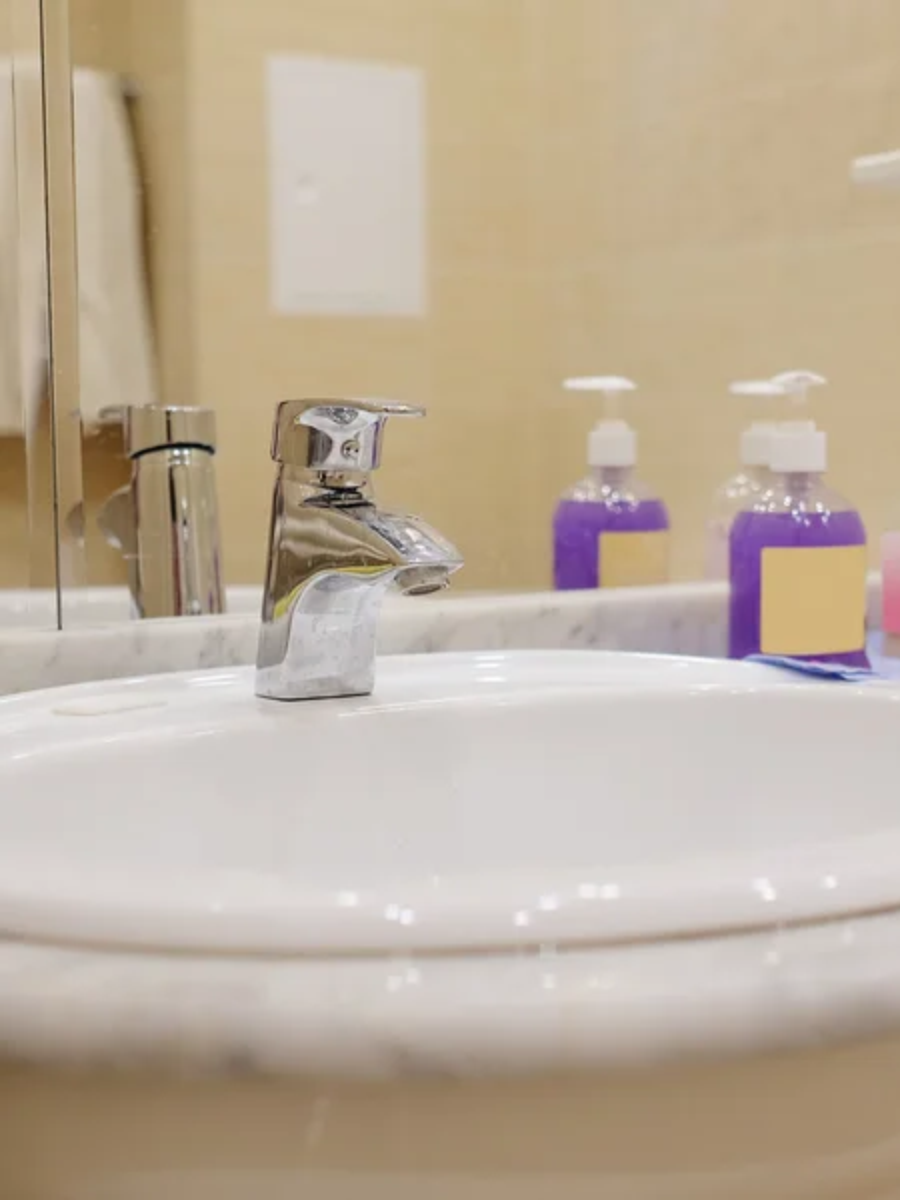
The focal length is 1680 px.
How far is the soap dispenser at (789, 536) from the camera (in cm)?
98.7
